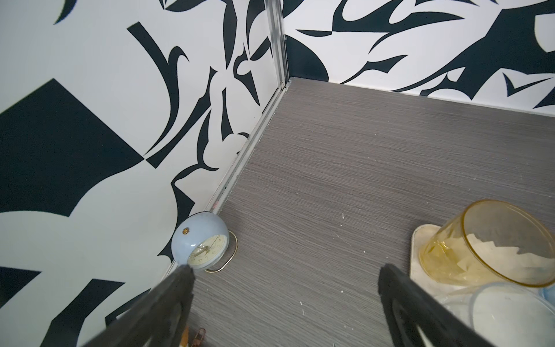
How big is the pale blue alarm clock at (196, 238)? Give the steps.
Actual size ≈ 8.5 cm
Edge pixels: (182, 222), (217, 261)
Size in the image = √((217 - 182)² + (261 - 222)²) = 52 px
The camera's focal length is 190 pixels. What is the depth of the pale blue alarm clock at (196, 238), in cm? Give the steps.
Depth = focal length · actual size / size in the image = 190 · 8.5 / 52 = 31.1 cm
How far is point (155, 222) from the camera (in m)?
0.355
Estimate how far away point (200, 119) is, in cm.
39.3
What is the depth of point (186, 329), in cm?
30.7
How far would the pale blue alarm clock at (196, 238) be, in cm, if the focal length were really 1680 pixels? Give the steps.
Depth = focal length · actual size / size in the image = 1680 · 8.5 / 52 = 274.6 cm
